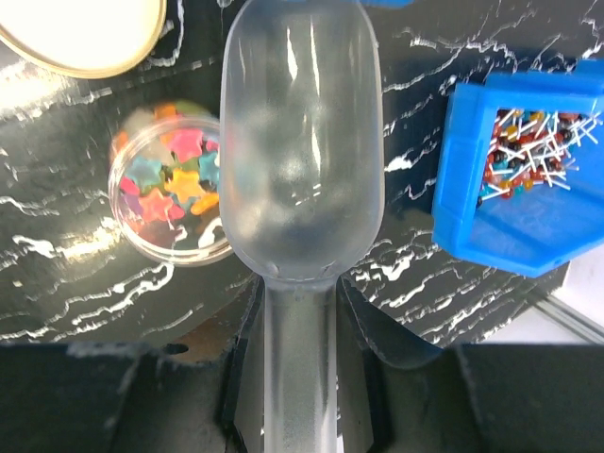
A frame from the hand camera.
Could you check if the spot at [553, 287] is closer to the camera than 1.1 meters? Yes.
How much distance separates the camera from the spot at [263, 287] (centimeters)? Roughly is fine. About 12 centimeters.
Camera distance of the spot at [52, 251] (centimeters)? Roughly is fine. About 24 centimeters.
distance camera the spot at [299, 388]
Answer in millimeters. About 120 millimeters.
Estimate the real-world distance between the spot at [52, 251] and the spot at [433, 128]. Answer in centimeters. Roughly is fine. About 32 centimeters.
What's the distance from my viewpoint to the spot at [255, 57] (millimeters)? About 115 millimeters.
